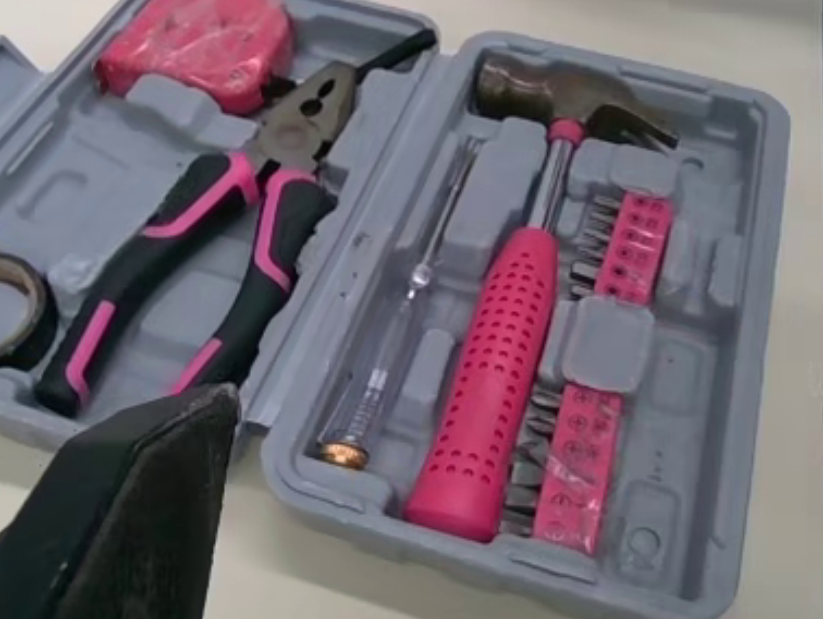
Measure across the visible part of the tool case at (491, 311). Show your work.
Physical size ~ 13.3 cm
Endpoints: (300, 267), (760, 375)
Size in pixels = sqrt((760 - 300)**2 + (375 - 267)**2) = 473 px
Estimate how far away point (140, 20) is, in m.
0.31
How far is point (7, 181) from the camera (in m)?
0.27
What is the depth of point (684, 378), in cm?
24.3
